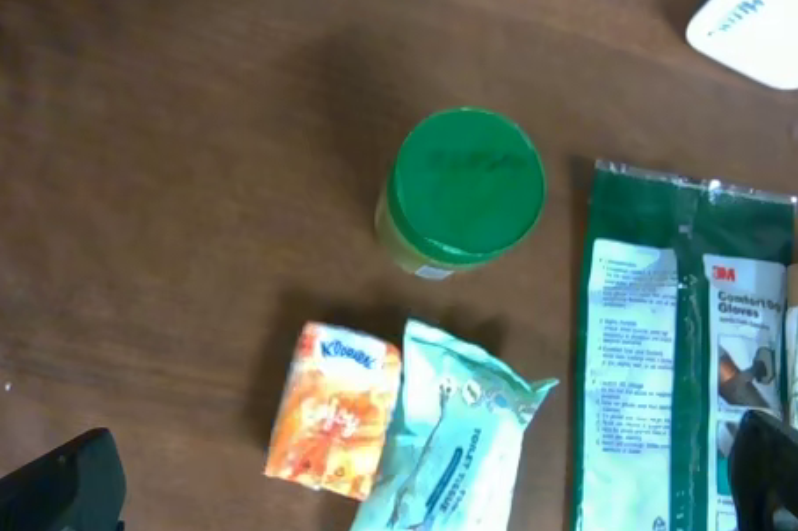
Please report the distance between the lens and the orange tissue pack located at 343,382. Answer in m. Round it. Estimated at 0.28 metres.
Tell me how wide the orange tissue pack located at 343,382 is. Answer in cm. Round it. roughly 5 centimetres
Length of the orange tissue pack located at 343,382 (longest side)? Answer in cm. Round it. I'd guess 8 centimetres.
